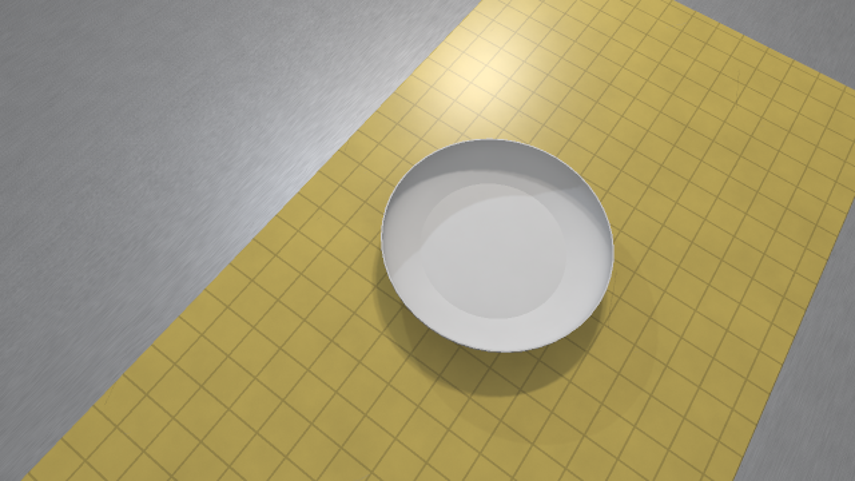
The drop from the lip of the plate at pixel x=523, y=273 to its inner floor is 3.0 centimeters.
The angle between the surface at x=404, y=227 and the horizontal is 23°.
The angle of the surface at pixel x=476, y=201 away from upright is 90°.
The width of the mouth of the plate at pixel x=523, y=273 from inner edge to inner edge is 23.1 centimeters.
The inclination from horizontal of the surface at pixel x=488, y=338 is 28°.
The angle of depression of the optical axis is 66°.
